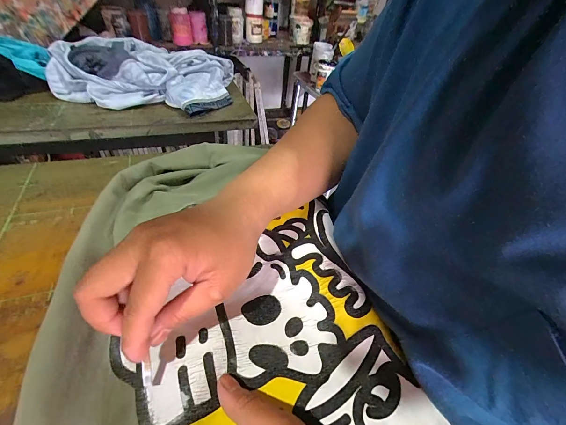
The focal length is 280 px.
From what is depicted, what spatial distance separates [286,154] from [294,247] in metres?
0.09

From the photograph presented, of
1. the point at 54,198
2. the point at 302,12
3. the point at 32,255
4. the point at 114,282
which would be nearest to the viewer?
the point at 114,282

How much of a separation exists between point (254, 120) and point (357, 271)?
1.199ft

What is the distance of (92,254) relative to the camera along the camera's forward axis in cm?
22.1

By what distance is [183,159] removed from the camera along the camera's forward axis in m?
0.32

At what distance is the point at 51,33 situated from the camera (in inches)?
49.70

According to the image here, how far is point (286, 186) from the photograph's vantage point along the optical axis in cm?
23.0

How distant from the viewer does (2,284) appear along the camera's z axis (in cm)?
22.3

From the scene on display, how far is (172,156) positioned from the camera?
31.5 centimetres

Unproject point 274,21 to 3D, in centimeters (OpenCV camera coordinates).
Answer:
(-6.3, -146.0, 214.6)

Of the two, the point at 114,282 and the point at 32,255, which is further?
the point at 32,255

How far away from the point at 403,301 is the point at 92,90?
539mm

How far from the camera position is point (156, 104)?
0.50 meters

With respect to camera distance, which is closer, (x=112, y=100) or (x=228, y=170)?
(x=228, y=170)

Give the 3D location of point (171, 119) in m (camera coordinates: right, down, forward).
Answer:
(-0.183, -0.153, 0.462)

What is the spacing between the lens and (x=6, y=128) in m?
0.40

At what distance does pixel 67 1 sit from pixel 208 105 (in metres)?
1.32

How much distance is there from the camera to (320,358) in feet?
0.66

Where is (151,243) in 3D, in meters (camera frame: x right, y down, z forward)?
(-0.073, 0.017, 0.156)

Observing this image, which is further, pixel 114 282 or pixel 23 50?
pixel 23 50

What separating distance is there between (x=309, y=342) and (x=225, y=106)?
0.45 meters

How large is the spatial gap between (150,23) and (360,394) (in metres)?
1.92

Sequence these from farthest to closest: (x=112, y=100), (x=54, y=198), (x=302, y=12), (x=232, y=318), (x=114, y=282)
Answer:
(x=302, y=12), (x=112, y=100), (x=54, y=198), (x=232, y=318), (x=114, y=282)
